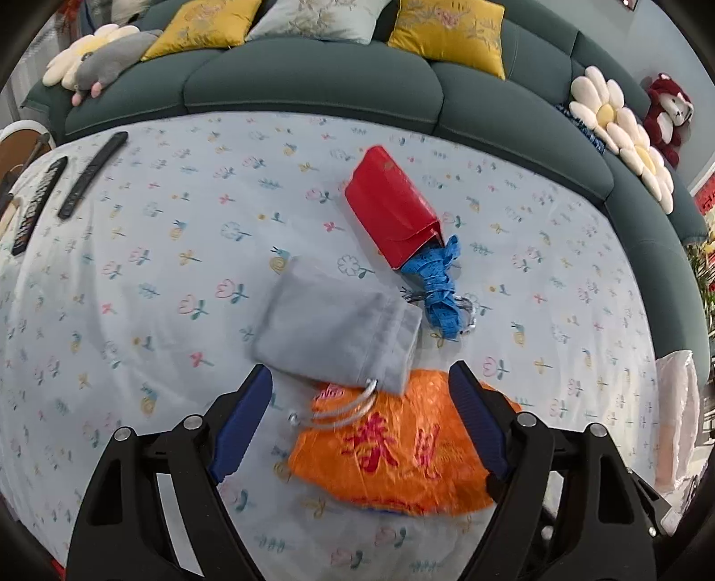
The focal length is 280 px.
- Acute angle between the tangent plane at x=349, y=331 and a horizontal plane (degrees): 25
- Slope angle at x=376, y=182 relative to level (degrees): 57
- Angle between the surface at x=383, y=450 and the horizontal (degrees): 4
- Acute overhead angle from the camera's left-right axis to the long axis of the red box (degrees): 64
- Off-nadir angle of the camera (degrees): 28
